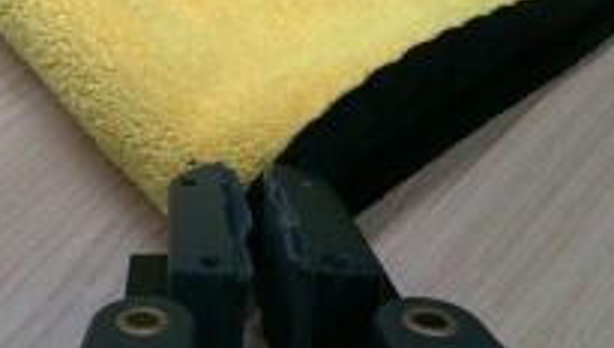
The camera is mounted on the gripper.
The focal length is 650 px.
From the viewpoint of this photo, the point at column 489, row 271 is 12.9cm away.
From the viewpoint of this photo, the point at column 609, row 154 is 15.0cm away.
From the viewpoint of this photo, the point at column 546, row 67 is 15.7cm away.
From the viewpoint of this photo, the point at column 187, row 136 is 11.3cm away.
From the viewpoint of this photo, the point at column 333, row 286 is 7.6cm away.
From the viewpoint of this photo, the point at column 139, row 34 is 13.2cm away.
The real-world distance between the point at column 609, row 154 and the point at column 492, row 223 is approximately 3.3cm.
